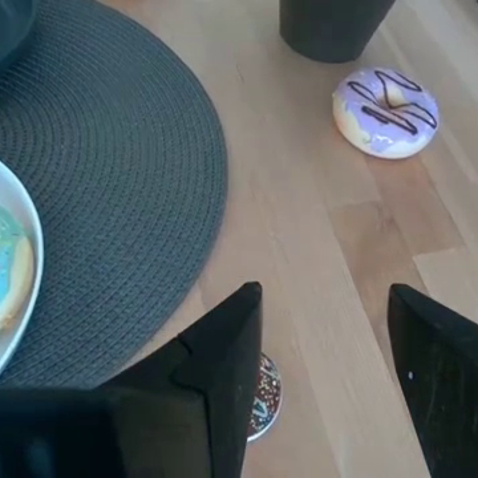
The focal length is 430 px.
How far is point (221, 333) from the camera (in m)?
0.075
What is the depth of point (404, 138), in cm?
31.2
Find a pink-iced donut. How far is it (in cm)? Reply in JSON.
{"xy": [387, 109], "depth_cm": 32.2}
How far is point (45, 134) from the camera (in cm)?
28.0
